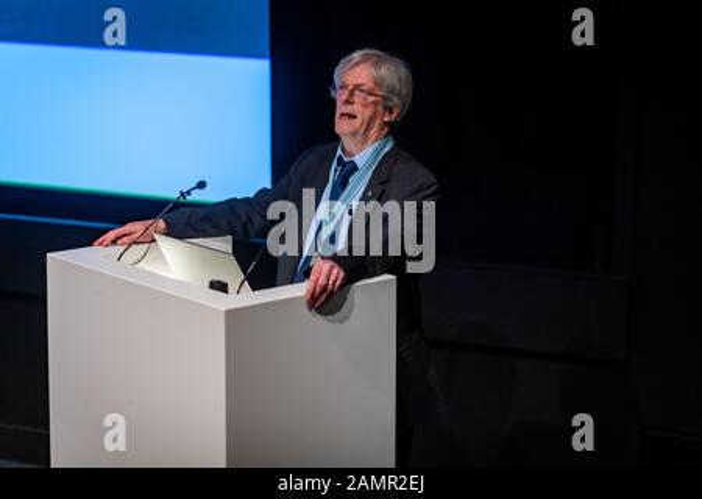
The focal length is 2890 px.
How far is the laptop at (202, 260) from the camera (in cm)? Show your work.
Edges: (155, 235), (251, 291)
Actual size ≈ 27.1 cm
Size in pixels = √((251 − 155)² + (291 − 235)²) = 111 px
Depth = focal length × actual size ÷ size in pixels = 2890 × 27.1 ÷ 111 = 705.6 cm
